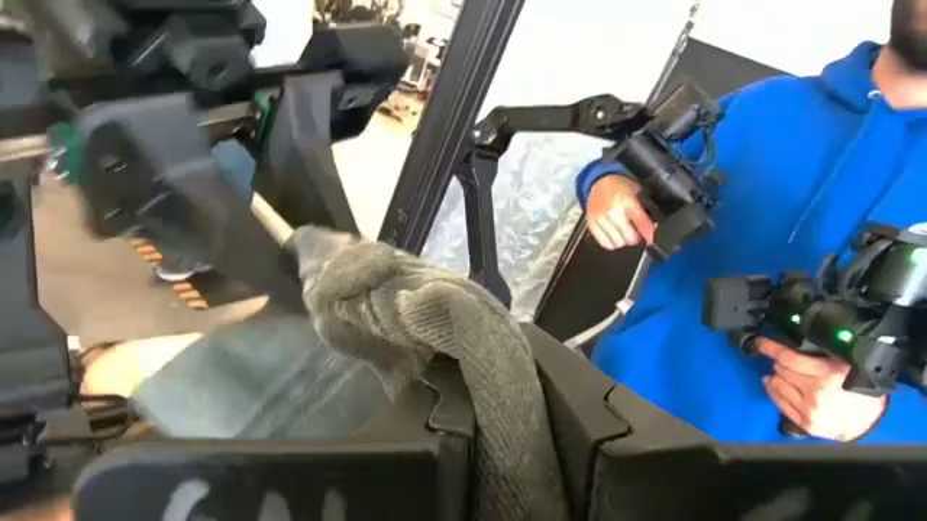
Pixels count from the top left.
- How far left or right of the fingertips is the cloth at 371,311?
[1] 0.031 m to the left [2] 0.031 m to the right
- [1]
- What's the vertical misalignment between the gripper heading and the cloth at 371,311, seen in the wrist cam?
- 0.011 m up
